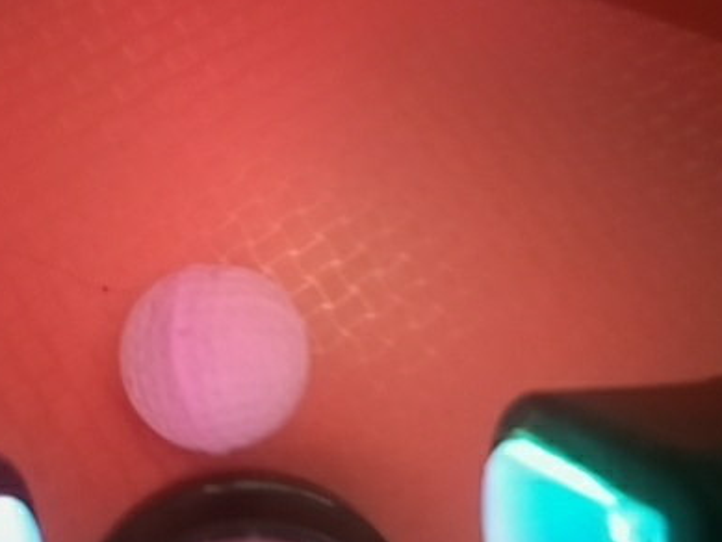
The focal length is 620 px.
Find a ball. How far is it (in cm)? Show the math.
Location: (216, 340)
Edge pixels: (121, 360), (309, 360)
Size in the image = 309 - 121 = 188 px
Physical size: about 4.0 cm
Distance from the camera = focal length * physical size / size in the image = 620 * 4.0 / 188 = 13.2 cm
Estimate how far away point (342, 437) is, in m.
0.155
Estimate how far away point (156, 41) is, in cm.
16.6
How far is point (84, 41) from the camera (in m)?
0.164
